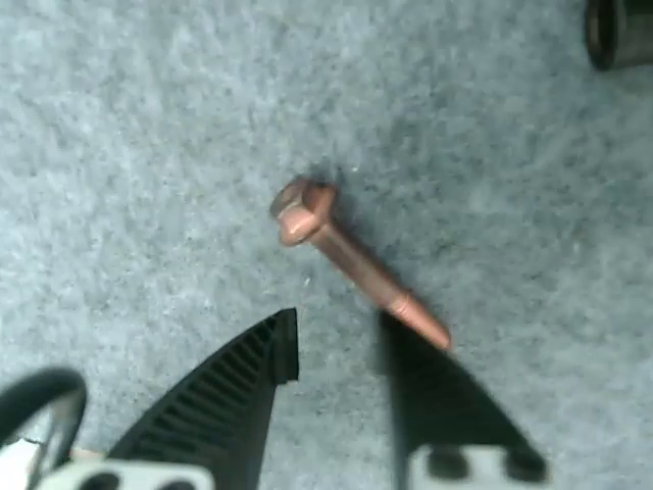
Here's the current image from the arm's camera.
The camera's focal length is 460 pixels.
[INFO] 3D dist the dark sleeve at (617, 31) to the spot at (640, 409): 13.9 cm
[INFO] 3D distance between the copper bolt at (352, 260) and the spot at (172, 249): 5.9 cm
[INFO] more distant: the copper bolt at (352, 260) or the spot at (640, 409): The spot at (640, 409)
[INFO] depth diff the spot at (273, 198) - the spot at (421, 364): 2.7 cm
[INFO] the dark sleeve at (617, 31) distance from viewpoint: 8.6 cm
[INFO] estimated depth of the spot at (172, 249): 14.8 cm
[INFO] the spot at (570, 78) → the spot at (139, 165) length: 11.4 cm
